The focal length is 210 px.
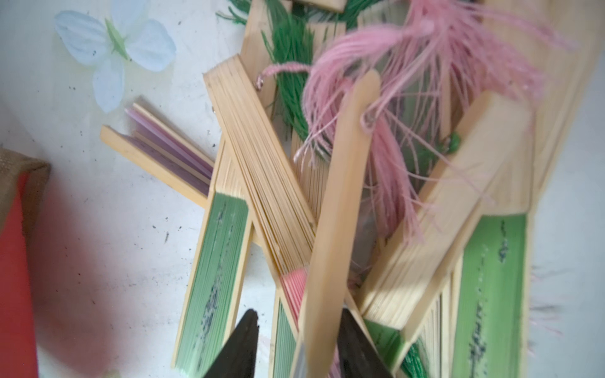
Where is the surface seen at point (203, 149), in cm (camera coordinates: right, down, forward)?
(-7.0, -3.3, 15.7)

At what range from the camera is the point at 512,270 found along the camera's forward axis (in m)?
0.097

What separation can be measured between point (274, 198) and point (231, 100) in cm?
5.0

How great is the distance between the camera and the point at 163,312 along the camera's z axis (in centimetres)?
19.8

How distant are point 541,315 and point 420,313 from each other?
2.99 inches

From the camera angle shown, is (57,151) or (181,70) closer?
(181,70)

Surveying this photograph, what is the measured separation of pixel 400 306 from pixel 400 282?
1.2 centimetres

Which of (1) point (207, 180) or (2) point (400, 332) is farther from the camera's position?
(1) point (207, 180)

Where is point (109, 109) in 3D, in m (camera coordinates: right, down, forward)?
(-0.155, -0.068, 0.175)

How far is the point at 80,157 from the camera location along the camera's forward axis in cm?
19.4

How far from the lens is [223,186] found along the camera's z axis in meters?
0.119

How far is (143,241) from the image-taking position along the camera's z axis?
0.189 meters

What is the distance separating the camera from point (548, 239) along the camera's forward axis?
4.27 inches

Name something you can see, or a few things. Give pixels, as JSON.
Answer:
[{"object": "pink tassel", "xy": [408, 82]}]

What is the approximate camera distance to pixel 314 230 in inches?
3.94

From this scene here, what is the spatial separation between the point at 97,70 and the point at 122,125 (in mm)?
46

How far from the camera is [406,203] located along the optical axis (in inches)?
3.58

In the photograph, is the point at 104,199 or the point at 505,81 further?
the point at 104,199
